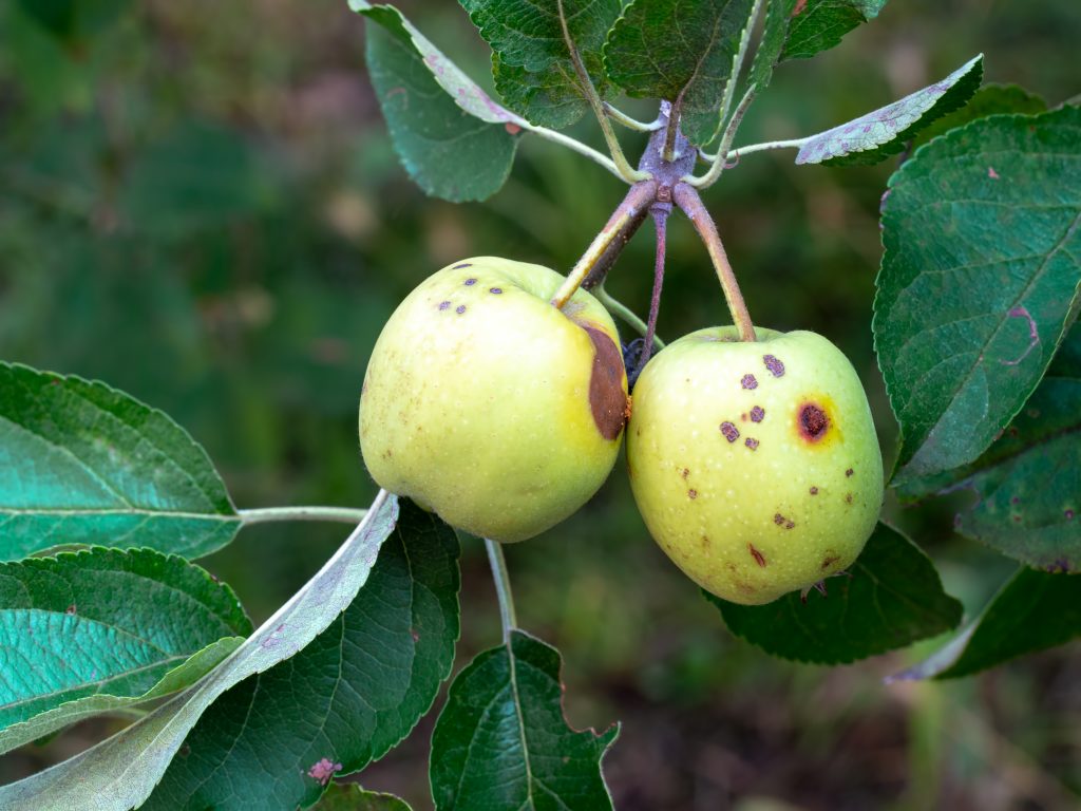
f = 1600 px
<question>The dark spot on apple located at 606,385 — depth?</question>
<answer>Roughly 33.7 cm</answer>
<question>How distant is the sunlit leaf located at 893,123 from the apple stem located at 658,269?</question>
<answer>Roughly 5.9 cm</answer>
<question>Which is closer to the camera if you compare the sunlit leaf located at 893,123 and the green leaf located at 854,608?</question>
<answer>The sunlit leaf</answer>
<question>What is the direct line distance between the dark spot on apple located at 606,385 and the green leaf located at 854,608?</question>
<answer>Roughly 11.4 cm</answer>
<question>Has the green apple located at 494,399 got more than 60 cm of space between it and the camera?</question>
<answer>No</answer>
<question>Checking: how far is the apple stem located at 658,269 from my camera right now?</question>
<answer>Roughly 34.9 cm</answer>
